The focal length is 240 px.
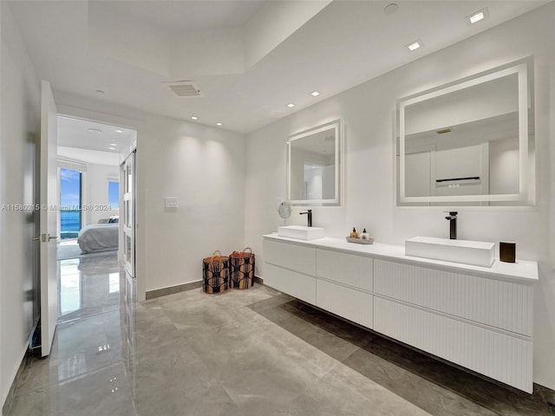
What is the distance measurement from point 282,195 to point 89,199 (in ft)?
27.0

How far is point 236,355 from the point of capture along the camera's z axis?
79.7 inches

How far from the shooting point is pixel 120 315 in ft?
9.15

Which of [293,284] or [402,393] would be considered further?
[293,284]

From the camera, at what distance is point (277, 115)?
3416 mm

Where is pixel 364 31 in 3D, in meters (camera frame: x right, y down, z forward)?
(0.64, -1.29, 1.74)

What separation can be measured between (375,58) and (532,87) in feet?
3.60

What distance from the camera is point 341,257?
2.20m

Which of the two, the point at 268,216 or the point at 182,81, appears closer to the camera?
the point at 182,81

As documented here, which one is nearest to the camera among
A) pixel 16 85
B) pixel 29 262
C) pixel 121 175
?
pixel 16 85

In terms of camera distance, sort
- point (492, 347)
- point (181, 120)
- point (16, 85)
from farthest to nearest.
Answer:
point (181, 120) → point (16, 85) → point (492, 347)

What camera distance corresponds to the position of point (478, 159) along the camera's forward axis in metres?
1.82

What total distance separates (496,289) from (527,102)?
126 centimetres

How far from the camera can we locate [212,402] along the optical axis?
5.08ft

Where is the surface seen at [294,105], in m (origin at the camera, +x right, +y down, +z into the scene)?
(0.22, -1.32, 3.08)

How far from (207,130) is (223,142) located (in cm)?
31

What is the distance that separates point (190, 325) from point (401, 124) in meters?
2.91

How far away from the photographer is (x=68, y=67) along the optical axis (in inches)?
87.3

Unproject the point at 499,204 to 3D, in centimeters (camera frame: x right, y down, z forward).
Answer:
(158, -3, 170)

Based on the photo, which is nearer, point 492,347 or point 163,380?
point 492,347

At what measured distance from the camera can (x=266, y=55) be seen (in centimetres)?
202

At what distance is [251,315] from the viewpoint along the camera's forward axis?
2.79m

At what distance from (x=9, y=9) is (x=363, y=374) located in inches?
138
